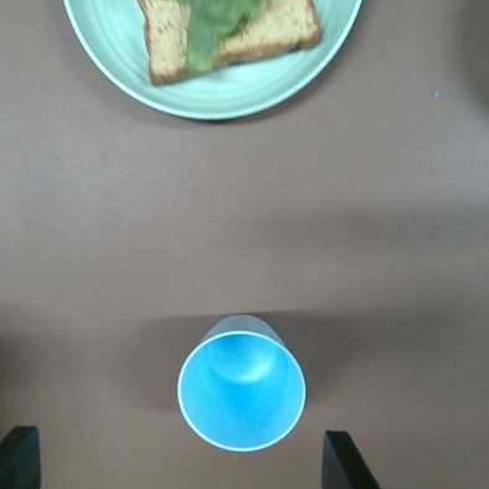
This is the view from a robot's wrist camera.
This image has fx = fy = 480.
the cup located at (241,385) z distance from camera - 14.7 in
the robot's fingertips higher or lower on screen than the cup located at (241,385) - lower
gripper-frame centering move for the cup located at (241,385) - 1.3 in to the right, 1.6 in down
